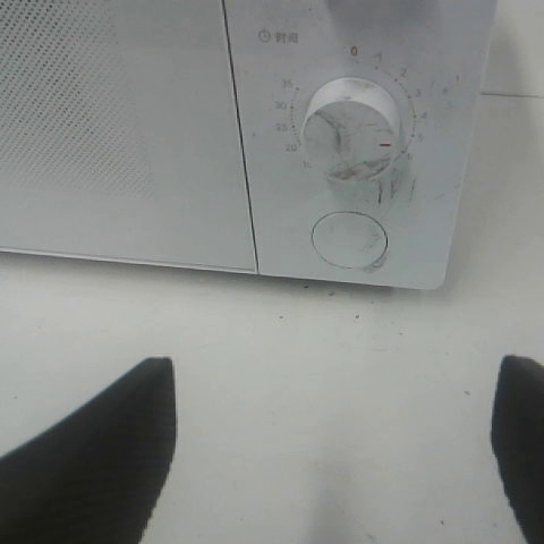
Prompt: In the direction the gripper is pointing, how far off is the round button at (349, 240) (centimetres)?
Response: 14.6 cm

